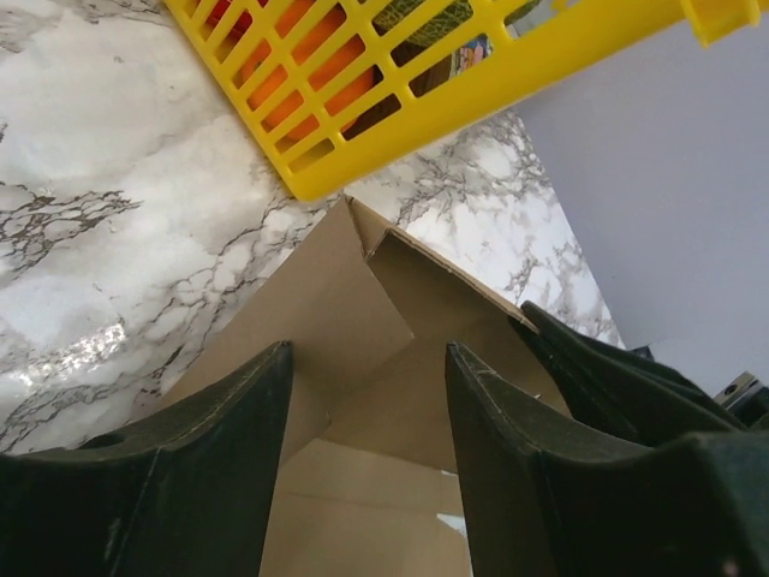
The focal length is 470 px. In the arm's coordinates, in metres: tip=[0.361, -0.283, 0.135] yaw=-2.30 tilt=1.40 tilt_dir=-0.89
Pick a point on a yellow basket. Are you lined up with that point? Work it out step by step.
Yellow basket: pixel (589, 30)
Where the gripper would land, going straight down: (206, 412)
Gap right in the picture ~ 0.028 m
Gap up in the picture ~ 0.103 m
Picture right, in the arm's axes = (cos(yaw), sin(yaw)) = (cos(-2.30), sin(-2.30)) = (-0.666, -0.746)
Picture up, in the arm's axes = (-sin(yaw), cos(yaw)) = (0.746, -0.666)
Move = gap right * picture right + gap up * picture up = 0.028 * (-0.666, -0.746) + 0.103 * (0.746, -0.666) = (0.058, -0.089) m
Target = tip + move = (0.361, -0.283) + (0.058, -0.089) = (0.419, -0.372) m
Length of the move = sqrt(0.058**2 + (-0.089)**2) = 0.106 m
Lined up (within 0.02 m)? 0.106 >= 0.02, so no
